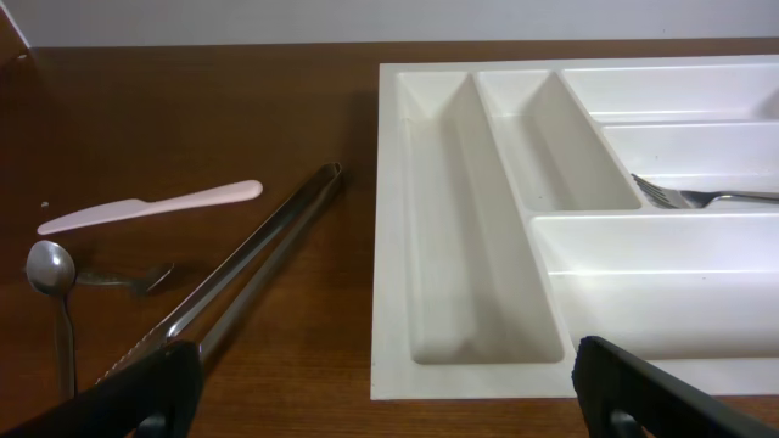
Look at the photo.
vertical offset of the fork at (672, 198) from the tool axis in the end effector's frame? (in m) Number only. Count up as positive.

-0.055

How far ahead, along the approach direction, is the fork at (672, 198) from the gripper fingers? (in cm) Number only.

22.9

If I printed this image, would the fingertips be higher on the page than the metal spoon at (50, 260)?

no

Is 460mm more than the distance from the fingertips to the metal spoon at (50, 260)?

yes

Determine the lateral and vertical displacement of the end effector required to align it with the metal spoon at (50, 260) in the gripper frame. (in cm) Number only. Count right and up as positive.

-23.2, -7.0

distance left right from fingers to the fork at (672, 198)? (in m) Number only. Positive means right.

0.233

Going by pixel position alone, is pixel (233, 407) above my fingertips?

no

